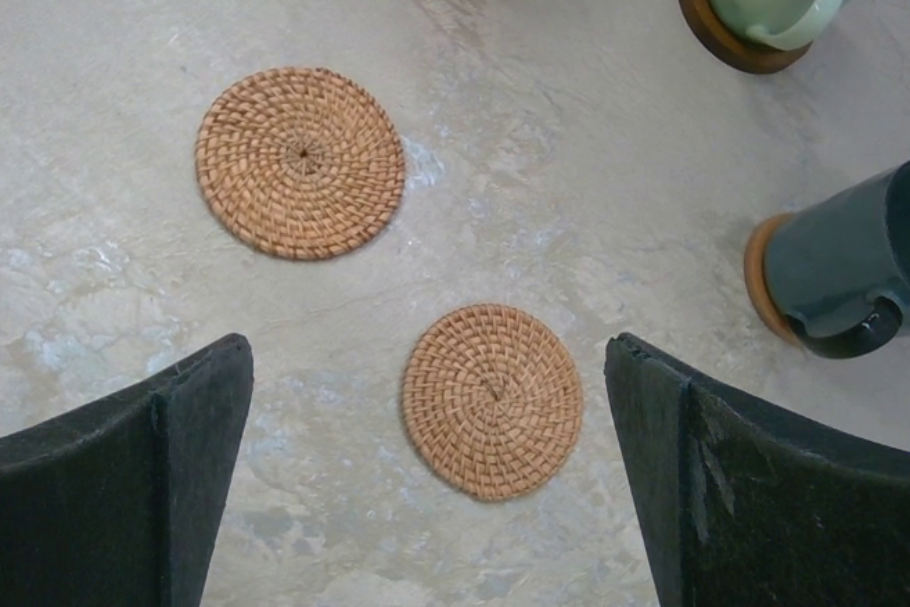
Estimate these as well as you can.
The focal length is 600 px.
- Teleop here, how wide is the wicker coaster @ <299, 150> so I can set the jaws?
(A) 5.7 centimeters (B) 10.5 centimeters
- B
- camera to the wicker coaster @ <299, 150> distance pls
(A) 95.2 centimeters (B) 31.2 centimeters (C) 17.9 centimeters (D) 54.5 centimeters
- B
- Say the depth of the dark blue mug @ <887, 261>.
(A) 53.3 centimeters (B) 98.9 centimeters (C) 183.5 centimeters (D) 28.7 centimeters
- D
